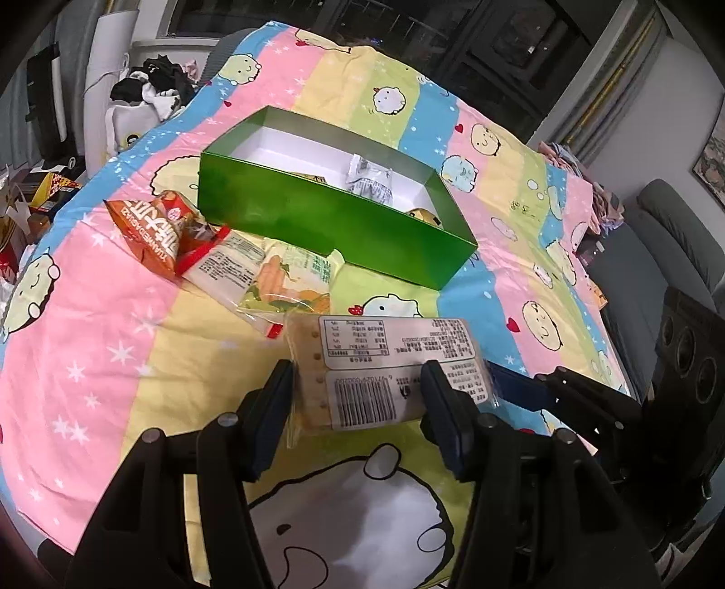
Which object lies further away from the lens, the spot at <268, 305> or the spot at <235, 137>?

The spot at <235, 137>

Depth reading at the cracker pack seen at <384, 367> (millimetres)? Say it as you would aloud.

One hundred twenty-two millimetres

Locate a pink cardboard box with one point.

Not in view

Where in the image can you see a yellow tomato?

Not in this picture

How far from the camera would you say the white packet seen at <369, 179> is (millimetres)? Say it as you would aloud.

Three hundred twenty-five millimetres

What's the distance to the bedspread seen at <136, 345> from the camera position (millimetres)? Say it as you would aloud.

One hundred thirty-six millimetres

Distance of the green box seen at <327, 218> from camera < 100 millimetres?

No

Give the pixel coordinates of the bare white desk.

Not in view

